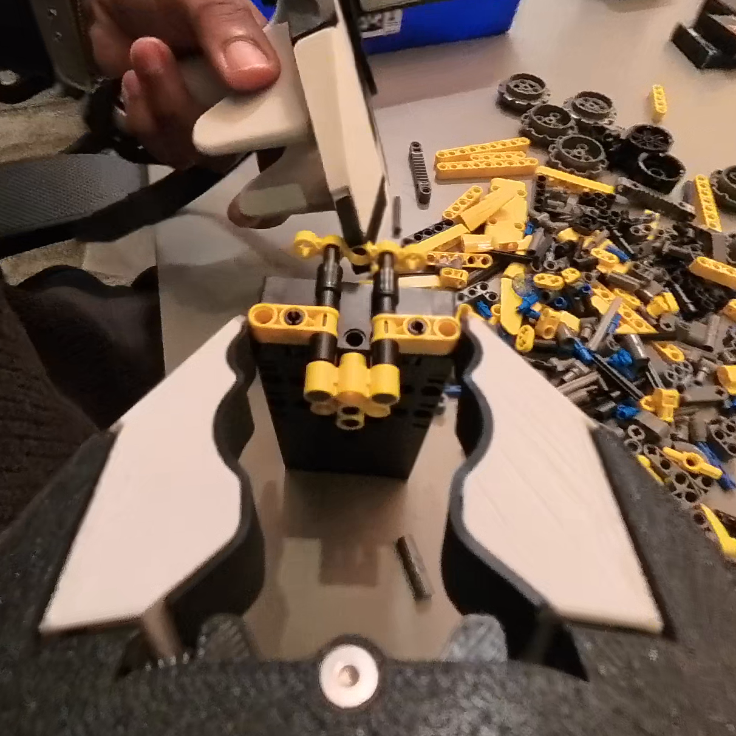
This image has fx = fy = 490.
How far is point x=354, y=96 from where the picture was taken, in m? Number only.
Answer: 0.147
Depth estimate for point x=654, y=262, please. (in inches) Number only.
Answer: 11.7
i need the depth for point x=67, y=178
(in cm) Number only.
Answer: 37.0
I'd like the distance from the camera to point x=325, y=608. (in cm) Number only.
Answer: 19.2
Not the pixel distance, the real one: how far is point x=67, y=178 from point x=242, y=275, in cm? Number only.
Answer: 20.3
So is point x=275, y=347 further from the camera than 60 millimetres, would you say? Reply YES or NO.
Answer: YES
